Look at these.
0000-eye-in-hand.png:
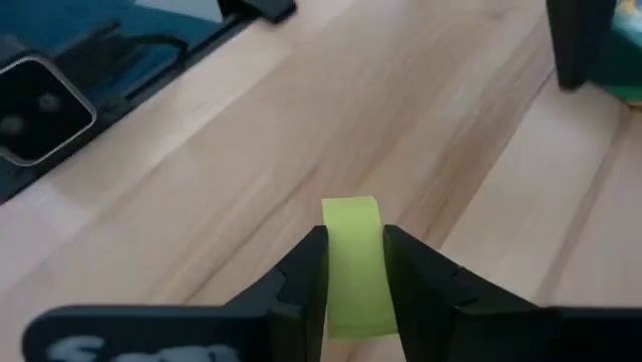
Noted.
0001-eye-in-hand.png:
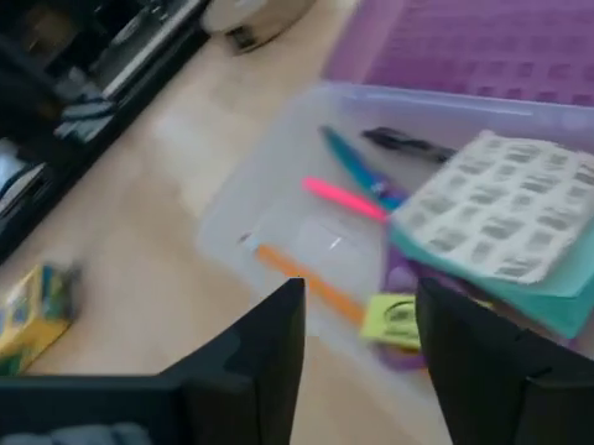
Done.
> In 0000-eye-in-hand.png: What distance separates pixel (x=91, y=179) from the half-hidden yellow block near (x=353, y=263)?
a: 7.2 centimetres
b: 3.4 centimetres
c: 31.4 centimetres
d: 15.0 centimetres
d
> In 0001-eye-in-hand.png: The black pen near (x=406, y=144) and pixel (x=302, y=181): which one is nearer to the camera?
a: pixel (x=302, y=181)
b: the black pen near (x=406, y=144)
b
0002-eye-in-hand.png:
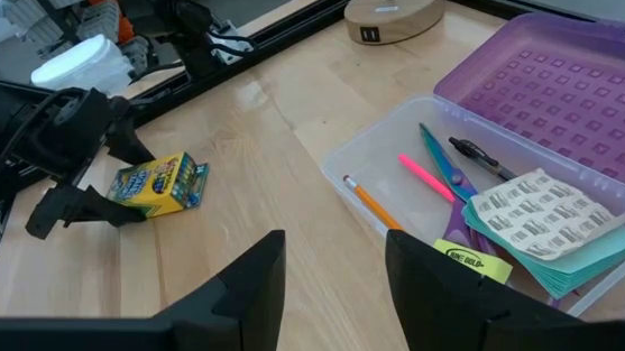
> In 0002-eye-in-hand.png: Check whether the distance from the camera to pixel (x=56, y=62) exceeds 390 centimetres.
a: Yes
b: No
b
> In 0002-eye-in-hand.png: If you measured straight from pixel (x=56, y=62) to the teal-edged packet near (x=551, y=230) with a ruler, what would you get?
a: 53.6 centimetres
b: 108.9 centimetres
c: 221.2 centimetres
c
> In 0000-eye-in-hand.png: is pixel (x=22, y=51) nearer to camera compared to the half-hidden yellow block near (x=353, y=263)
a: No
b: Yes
a
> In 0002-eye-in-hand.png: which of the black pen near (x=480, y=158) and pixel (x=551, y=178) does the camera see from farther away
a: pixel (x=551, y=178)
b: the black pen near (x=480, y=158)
b
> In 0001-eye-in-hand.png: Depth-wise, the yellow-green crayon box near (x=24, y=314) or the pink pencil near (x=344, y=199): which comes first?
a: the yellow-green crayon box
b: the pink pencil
b
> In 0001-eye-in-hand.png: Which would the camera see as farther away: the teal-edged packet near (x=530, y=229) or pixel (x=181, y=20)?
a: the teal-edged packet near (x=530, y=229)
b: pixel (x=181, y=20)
b
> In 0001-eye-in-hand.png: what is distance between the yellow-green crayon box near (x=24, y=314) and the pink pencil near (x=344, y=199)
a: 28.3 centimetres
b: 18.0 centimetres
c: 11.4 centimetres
a
